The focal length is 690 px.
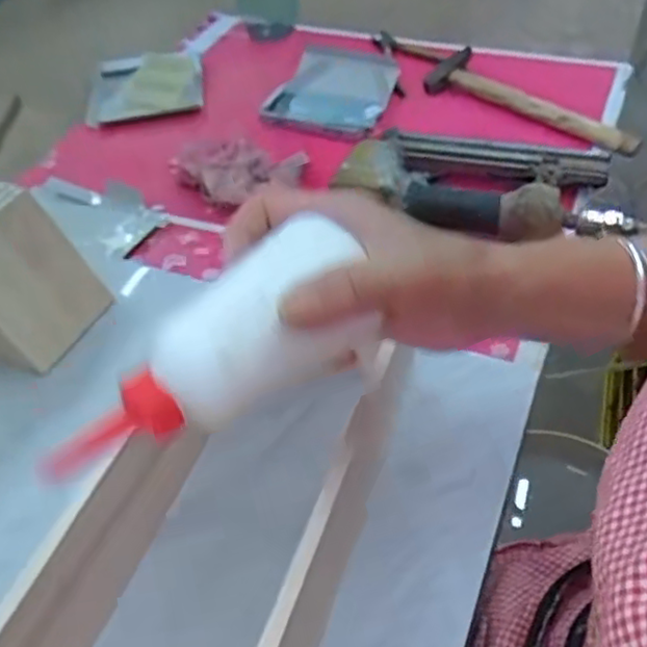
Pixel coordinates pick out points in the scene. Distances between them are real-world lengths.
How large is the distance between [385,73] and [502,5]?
0.246 m

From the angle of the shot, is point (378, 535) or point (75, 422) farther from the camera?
point (75, 422)

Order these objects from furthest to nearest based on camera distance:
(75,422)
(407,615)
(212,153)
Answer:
(212,153) → (75,422) → (407,615)

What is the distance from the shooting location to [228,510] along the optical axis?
0.432 meters

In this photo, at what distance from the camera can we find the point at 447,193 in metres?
0.601

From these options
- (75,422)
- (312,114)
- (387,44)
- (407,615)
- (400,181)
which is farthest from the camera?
(387,44)

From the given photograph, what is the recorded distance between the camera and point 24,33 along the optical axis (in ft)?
3.192

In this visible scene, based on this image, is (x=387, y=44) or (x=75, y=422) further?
(x=387, y=44)

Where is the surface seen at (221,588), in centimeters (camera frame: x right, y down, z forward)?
(-5.9, 15.3, 39.8)

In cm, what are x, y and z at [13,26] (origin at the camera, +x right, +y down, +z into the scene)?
(-42.9, -41.1, 95.7)

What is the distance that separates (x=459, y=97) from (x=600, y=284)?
0.510 m

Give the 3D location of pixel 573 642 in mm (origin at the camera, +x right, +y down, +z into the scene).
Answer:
(125, 159, 343)

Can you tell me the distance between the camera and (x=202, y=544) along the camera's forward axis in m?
0.417

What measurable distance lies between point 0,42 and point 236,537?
0.818m

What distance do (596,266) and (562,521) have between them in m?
0.385

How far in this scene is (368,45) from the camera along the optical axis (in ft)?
2.846

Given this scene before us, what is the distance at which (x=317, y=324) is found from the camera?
0.277 meters

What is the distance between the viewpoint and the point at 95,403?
51.3 centimetres

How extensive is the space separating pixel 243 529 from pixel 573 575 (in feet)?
0.633

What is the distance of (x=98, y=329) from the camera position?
1.780 ft

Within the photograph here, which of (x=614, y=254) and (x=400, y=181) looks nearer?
(x=614, y=254)

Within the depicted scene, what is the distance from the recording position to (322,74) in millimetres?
802

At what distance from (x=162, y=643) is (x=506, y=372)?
0.940 ft
